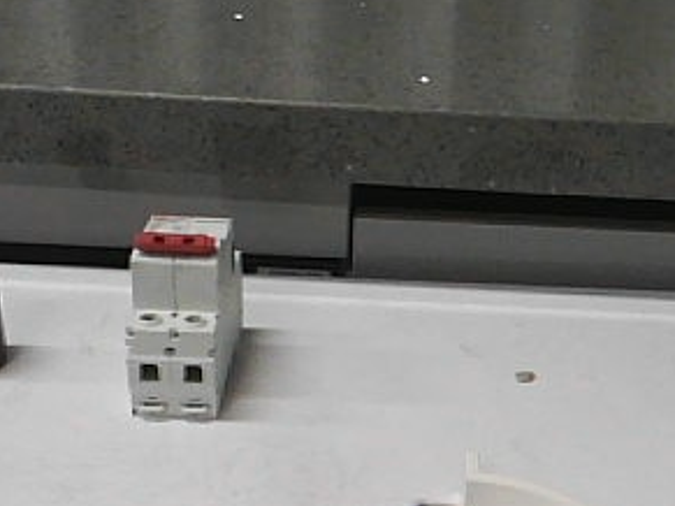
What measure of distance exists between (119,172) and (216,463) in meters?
0.190

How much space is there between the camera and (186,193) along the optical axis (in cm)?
58.2

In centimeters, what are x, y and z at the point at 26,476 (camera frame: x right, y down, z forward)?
(-11.7, 8.4, 43.5)

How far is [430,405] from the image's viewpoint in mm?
484

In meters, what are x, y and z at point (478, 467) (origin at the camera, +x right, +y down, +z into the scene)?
(0.055, 0.084, 0.440)

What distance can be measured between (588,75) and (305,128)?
160 millimetres

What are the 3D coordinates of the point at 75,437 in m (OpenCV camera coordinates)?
(-0.104, 0.073, 0.458)

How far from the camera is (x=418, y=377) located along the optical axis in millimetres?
505

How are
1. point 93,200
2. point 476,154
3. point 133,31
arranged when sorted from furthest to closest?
point 133,31
point 93,200
point 476,154

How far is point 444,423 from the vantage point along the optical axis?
0.471 metres

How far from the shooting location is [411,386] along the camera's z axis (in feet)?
1.630

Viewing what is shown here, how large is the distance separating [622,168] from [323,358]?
0.168 metres

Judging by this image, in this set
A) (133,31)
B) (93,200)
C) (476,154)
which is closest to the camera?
(476,154)

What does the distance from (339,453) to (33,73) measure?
251 millimetres

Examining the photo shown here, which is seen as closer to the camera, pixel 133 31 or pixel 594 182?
pixel 594 182

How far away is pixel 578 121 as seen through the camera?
1.739ft

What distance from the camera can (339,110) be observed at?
53.7cm

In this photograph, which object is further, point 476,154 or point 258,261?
point 258,261

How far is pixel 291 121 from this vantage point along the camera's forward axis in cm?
54.2

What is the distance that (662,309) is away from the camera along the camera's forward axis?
1.855 ft

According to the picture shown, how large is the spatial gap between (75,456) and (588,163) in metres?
0.267

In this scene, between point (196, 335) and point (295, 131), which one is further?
point (295, 131)

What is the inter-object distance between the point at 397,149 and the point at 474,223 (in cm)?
6.5
